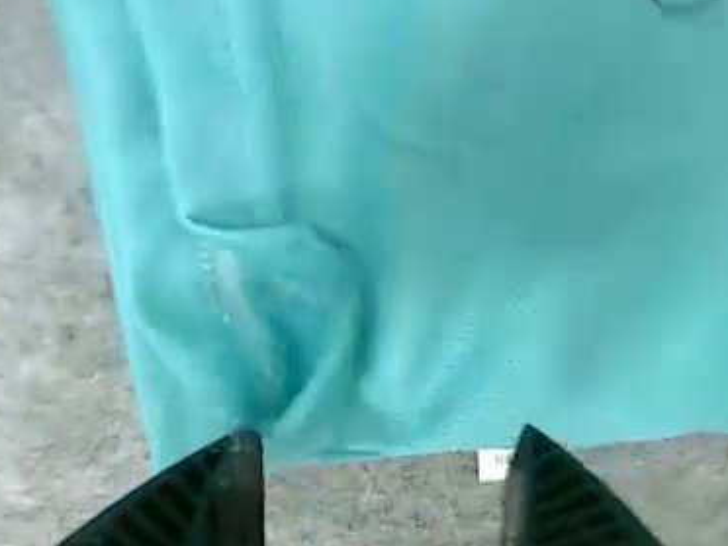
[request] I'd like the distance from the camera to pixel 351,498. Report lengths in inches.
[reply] About 7.2 inches.
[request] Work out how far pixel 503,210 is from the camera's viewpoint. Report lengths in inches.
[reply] About 5.5 inches.
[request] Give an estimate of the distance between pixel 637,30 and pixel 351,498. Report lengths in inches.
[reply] About 4.1 inches.
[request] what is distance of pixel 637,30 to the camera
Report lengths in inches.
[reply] About 5.0 inches.
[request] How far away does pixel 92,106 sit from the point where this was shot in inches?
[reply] About 4.9 inches.
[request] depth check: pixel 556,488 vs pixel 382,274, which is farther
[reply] Pixel 382,274.
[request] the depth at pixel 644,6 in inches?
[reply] About 4.9 inches.
